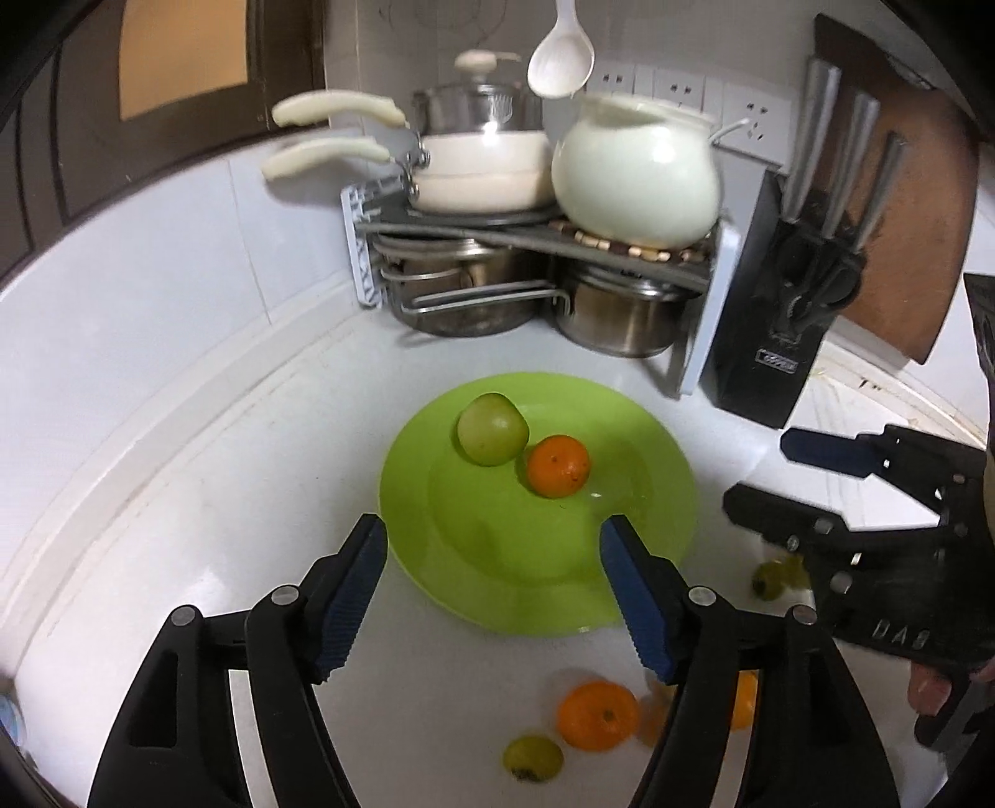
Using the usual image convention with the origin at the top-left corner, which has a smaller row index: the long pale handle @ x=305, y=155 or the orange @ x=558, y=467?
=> the long pale handle
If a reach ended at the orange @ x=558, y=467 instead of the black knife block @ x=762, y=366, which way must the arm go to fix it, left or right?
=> right
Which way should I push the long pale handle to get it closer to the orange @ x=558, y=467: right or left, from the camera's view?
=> right
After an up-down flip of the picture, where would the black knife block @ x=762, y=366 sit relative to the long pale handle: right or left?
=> right
